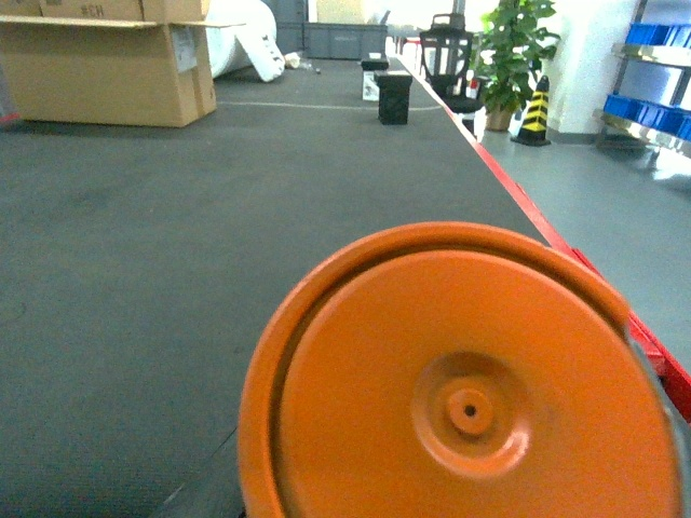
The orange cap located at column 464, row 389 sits 3 inches from the camera.
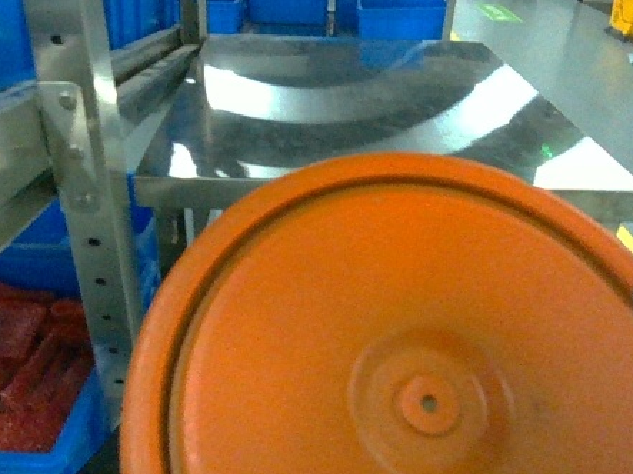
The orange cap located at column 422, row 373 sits 6 inches from the camera.
